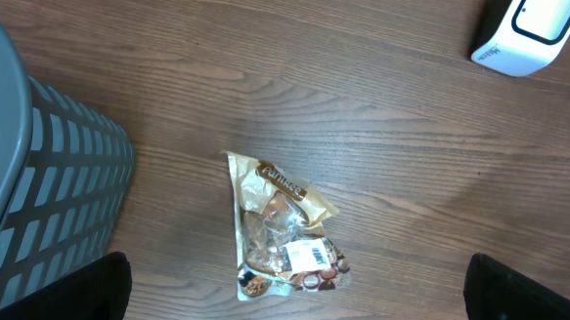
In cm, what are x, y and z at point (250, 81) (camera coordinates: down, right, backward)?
(-10.6, -4.6, -42.8)

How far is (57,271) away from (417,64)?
1.571ft

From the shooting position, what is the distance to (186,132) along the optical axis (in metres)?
0.422

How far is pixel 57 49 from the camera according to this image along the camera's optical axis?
413 millimetres

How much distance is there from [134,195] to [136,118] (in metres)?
0.101

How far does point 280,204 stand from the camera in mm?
402

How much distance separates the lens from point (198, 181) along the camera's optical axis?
42.2cm

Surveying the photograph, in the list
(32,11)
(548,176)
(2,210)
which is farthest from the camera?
(548,176)

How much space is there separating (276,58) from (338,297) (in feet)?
1.110

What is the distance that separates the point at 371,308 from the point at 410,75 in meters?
0.332

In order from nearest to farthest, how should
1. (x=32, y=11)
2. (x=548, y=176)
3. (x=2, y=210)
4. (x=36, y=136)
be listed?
1. (x=2, y=210)
2. (x=36, y=136)
3. (x=32, y=11)
4. (x=548, y=176)

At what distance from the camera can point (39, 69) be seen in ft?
1.350

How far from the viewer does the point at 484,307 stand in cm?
7.9

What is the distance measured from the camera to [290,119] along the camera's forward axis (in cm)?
43.1

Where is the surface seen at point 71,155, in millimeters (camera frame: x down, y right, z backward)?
(-3, -157, -237)

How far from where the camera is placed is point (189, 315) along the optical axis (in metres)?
0.421

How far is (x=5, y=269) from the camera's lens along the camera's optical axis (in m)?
0.198

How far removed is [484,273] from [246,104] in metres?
0.377

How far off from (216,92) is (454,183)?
35.6 cm

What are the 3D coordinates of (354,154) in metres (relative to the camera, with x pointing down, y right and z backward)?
(-0.007, 0.096, -0.436)

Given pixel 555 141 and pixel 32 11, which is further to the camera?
pixel 555 141

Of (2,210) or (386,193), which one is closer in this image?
(2,210)

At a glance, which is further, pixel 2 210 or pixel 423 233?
pixel 423 233
